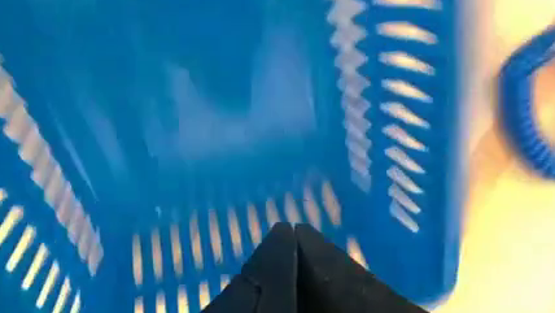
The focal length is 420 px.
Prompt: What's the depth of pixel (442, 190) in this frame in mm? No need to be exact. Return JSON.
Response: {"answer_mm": 162}

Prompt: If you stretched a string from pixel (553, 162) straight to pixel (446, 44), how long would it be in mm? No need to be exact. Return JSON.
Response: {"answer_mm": 64}

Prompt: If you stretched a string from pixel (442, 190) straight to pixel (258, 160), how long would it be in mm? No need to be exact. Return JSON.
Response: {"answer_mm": 71}

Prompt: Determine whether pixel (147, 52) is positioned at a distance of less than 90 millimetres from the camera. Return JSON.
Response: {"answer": false}

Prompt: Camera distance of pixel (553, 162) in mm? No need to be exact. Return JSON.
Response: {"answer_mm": 168}

